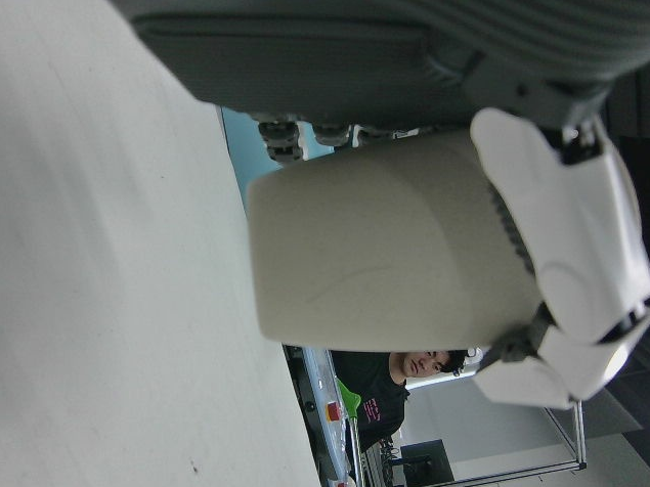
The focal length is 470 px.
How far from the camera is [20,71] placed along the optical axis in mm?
222

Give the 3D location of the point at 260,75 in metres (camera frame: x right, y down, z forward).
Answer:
(-0.011, -0.030, 0.084)

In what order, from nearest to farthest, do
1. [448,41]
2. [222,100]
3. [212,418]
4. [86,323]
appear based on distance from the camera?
[448,41], [222,100], [86,323], [212,418]

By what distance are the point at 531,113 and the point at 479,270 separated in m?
0.045

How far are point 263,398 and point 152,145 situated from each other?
0.281m

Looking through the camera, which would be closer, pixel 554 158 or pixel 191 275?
pixel 554 158

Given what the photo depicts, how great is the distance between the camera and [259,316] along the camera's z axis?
0.133 m

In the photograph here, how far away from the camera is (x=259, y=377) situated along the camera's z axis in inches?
19.57

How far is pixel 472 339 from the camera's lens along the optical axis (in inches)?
4.64

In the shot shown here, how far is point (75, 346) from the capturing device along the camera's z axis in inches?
8.65

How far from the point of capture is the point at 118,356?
0.828 feet

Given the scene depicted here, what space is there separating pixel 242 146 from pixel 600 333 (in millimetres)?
544

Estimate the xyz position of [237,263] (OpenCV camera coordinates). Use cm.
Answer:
(-9.3, 2.1, 50.8)

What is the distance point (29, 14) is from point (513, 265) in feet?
0.853

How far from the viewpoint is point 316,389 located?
748 mm

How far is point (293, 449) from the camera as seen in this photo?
0.573 metres

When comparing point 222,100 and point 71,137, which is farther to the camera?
point 71,137

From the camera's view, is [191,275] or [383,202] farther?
[191,275]

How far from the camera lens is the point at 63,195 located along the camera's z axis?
0.235m

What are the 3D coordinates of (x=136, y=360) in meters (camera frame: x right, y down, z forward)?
(-0.107, 0.067, 0.270)

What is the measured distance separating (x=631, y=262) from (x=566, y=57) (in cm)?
4.0

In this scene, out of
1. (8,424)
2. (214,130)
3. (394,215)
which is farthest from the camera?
(214,130)

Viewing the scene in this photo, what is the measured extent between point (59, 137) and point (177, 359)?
158 millimetres
